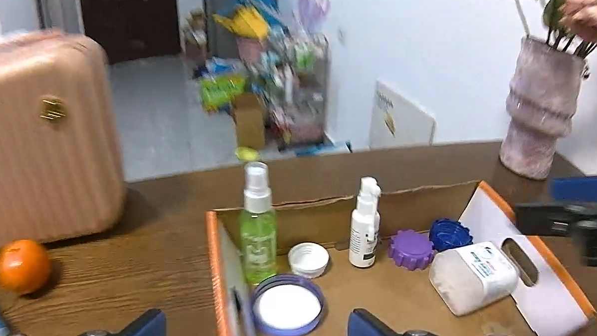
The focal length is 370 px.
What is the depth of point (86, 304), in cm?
35.3
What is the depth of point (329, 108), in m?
1.969
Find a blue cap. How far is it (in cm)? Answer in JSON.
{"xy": [451, 233], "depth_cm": 39.1}
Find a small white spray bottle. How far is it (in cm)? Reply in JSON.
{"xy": [366, 223], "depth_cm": 34.4}
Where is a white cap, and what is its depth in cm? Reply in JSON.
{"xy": [308, 259], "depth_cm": 37.7}
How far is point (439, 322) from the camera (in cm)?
32.0
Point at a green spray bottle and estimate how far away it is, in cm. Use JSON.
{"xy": [258, 229], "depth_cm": 32.9}
